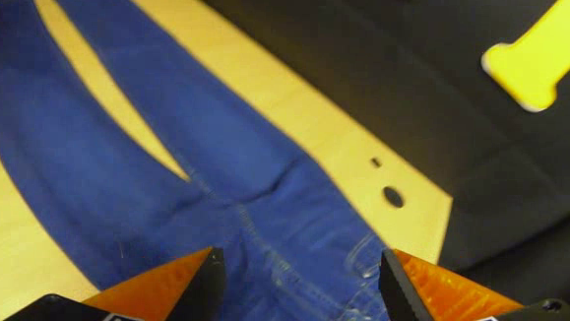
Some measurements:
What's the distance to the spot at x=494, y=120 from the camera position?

46.9 cm

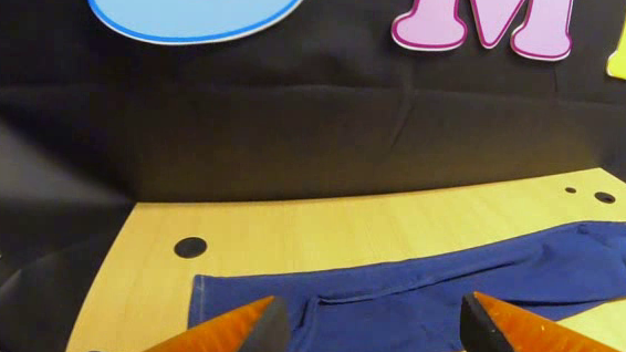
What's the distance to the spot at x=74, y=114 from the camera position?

42.9 cm

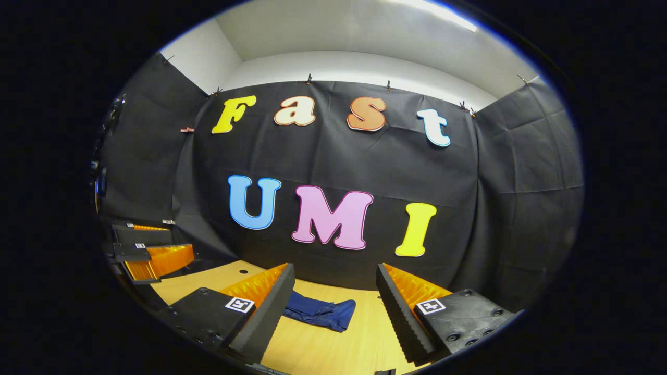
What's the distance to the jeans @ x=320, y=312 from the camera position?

52.5 cm

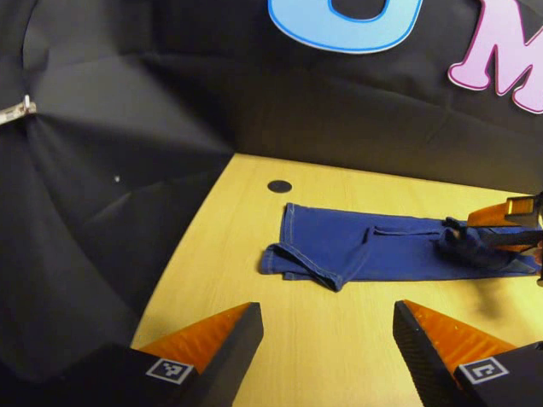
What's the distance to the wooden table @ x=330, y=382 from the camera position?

25.4 cm

